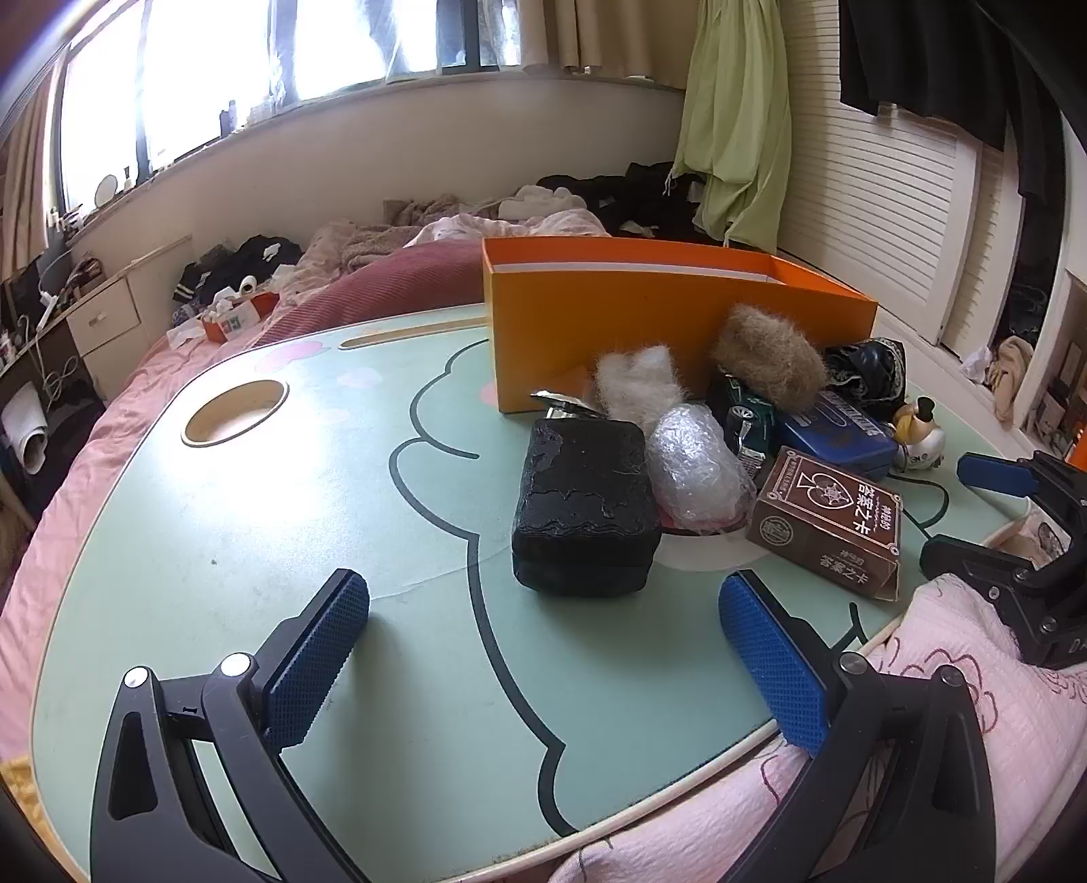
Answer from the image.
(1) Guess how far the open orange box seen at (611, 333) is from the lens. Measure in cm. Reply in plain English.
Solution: In camera coordinates, the open orange box seen at (611, 333) has a depth of 17.3 cm.
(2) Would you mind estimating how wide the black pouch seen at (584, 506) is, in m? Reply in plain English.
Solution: From the image, the width of the black pouch seen at (584, 506) is estimated at 0.037 m.
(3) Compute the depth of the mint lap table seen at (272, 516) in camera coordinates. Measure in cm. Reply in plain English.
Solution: The estimated depth of the mint lap table seen at (272, 516) from the camera is 14.1 cm.
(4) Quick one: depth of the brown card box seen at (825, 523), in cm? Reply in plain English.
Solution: The distance from the camera to the brown card box seen at (825, 523) is 10.9 cm.
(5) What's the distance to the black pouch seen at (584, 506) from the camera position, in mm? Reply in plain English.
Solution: From where the picture was taken, the black pouch seen at (584, 506) is about 105 mm away.
